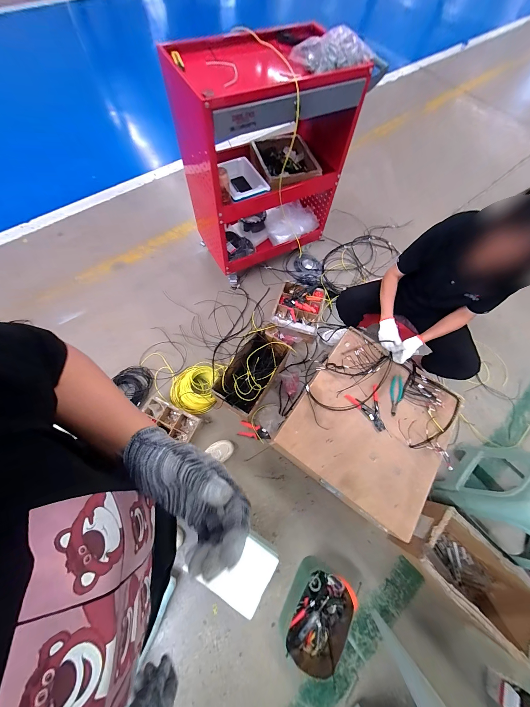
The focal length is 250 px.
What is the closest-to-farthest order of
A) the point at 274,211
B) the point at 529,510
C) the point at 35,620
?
1. the point at 35,620
2. the point at 529,510
3. the point at 274,211

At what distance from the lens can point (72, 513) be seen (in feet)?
0.590

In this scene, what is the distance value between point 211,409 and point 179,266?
94.8 centimetres

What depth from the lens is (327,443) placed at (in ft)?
3.377

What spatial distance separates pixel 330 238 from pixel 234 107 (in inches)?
43.75

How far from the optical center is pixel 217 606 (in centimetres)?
101.9

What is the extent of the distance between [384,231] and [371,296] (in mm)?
1012

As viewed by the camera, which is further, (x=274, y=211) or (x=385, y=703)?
(x=274, y=211)

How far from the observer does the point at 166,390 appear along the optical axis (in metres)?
1.343

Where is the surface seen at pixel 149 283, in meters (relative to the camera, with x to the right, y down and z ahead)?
(-0.726, -0.438, 1.592)

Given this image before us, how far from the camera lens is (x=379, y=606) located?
1062mm

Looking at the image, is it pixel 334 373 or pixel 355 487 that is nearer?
pixel 355 487

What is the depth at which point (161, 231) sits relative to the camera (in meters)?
1.893

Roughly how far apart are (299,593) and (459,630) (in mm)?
720

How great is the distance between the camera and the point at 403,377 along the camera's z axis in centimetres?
115.0

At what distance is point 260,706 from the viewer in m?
0.927

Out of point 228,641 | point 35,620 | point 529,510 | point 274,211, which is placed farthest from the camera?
point 274,211

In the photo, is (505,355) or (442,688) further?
(505,355)

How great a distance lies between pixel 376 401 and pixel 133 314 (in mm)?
1457

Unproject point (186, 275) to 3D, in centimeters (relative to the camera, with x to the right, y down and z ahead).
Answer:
(-50.3, -49.8, 161.0)

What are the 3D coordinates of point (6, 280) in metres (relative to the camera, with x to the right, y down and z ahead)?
(-1.477, -0.416, 1.444)

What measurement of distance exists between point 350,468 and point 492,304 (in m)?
0.846

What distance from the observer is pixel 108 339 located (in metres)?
1.512
